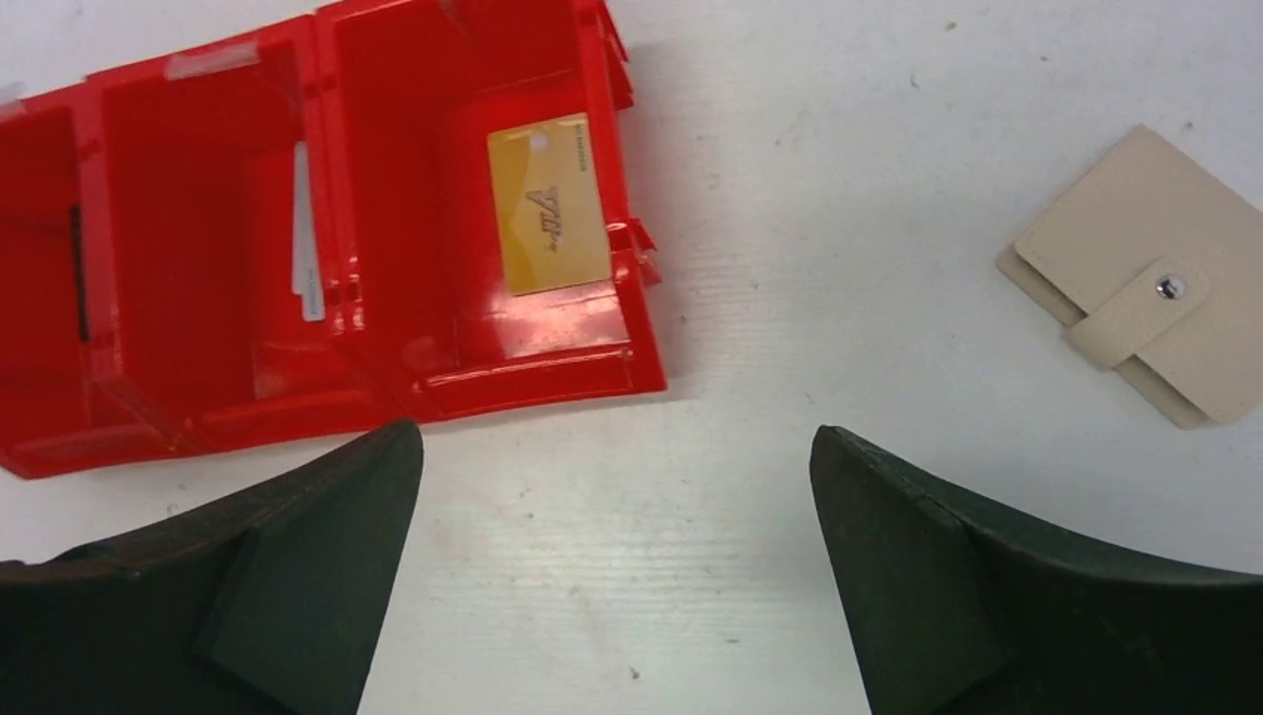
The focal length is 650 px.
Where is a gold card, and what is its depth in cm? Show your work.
Pixel: (554, 242)
Endpoints: (534, 124), (561, 287)
Span in the image = sqrt((561 - 534)**2 + (287 - 124)**2) = 165 px
True span ~ 8.5 cm
Depth = focal length * true span / span in the image = 650 * 8.5 / 165 = 33.5 cm
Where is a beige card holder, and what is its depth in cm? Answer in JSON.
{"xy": [1138, 259], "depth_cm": 25.9}
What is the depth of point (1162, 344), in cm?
25.5
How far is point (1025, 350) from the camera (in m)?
0.278
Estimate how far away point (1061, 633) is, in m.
0.065
